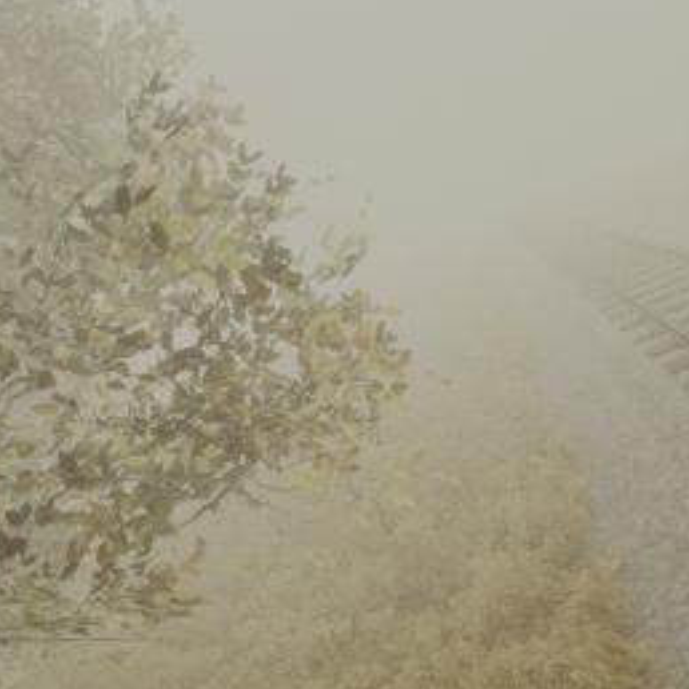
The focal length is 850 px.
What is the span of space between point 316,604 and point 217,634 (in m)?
1.96

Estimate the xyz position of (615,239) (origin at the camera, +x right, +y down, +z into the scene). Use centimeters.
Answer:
(772, -297, 2345)

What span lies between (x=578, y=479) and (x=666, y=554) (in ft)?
7.28

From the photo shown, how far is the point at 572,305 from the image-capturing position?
56.5ft

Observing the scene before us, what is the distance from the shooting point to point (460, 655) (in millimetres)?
6404

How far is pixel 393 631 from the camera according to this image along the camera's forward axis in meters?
7.83

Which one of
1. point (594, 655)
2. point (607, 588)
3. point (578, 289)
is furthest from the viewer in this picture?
point (578, 289)

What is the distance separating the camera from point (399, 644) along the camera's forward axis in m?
7.07

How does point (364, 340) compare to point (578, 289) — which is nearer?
point (364, 340)

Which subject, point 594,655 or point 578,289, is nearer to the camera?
point 594,655

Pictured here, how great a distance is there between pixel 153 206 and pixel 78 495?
574cm

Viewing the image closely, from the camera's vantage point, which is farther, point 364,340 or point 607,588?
point 364,340

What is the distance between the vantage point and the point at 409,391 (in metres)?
17.0

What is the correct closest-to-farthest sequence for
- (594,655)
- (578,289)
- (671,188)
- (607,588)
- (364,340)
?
1. (594,655)
2. (607,588)
3. (364,340)
4. (578,289)
5. (671,188)

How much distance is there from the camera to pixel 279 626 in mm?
8635

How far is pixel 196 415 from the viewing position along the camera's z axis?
20.4ft

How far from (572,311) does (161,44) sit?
29.3ft

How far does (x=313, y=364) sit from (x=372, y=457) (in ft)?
23.6

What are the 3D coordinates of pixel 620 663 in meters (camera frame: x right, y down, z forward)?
(1.83, 2.13, 5.28)

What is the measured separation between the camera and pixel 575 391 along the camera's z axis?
11595 mm

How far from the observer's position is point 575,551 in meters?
7.55

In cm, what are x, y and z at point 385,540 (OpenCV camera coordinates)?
(52, 228, 979)
